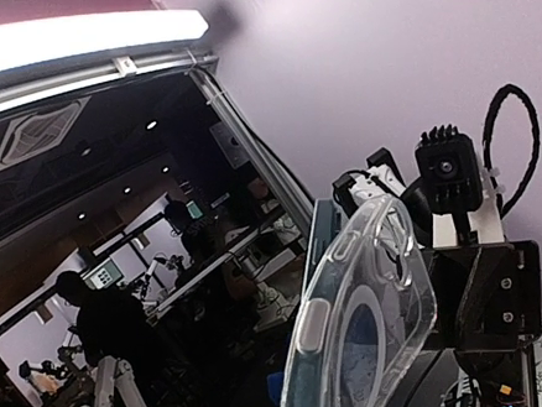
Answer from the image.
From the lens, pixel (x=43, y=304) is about 3.06 m away.
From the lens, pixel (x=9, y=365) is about 2.51 m away.
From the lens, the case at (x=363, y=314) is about 0.14 m away.
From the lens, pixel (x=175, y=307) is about 3.70 m away.
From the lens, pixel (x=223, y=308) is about 3.74 m away.
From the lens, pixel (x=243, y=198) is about 0.96 m away.
